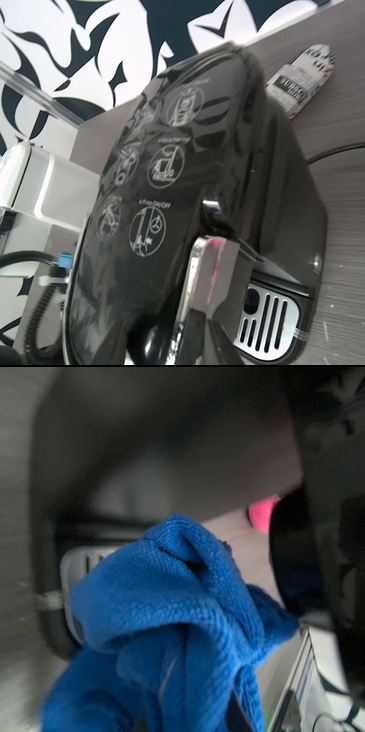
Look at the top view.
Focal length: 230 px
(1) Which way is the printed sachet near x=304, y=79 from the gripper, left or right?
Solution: Right for the printed sachet near x=304, y=79.
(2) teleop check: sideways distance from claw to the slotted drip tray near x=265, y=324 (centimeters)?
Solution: Maybe 10.3cm to the right.
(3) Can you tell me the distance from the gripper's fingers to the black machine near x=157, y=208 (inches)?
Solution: About 2.0in straight-line.
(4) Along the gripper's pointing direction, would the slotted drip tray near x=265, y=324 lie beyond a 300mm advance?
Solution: Nope.
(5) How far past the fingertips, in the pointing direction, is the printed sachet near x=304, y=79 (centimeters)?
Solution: It's 26.0cm.
